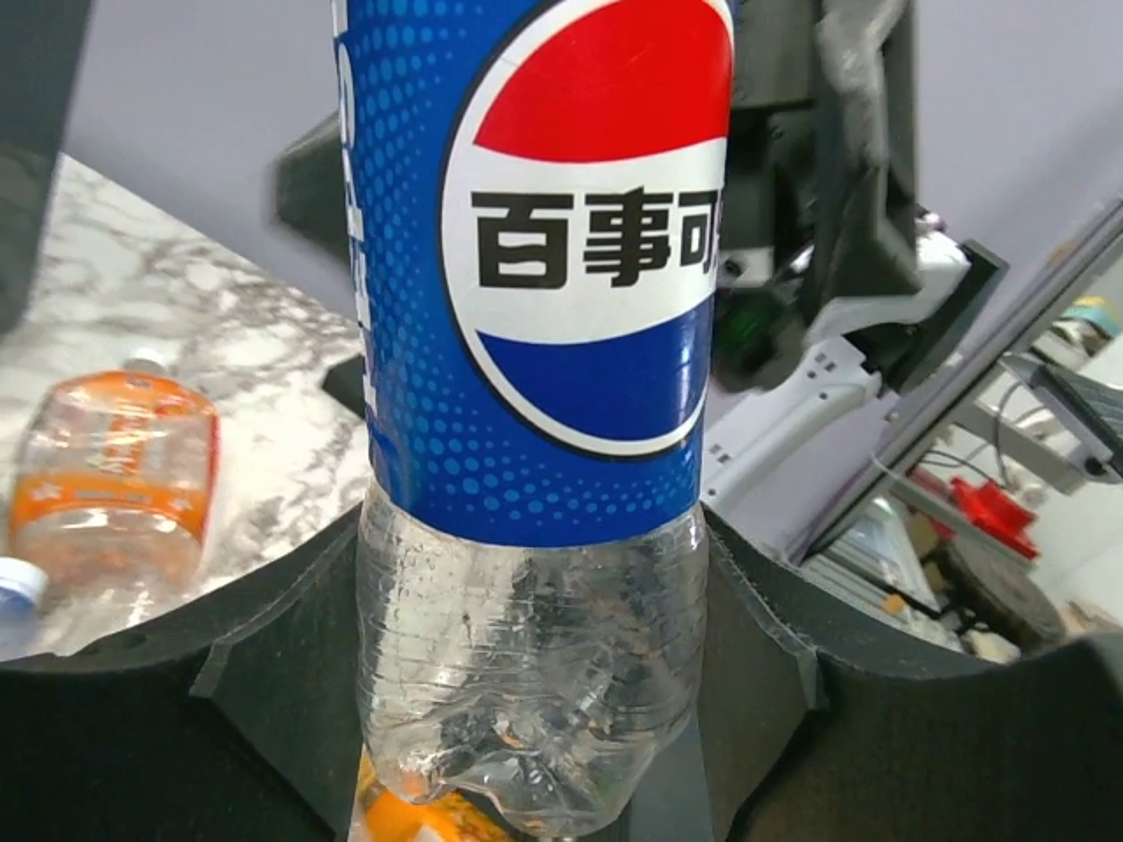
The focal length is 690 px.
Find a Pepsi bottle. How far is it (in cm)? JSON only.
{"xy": [536, 144], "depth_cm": 7.7}
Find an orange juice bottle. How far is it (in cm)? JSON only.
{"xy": [118, 455], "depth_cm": 43.2}
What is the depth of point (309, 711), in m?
0.097
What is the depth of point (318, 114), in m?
0.733
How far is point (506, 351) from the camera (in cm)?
8.6
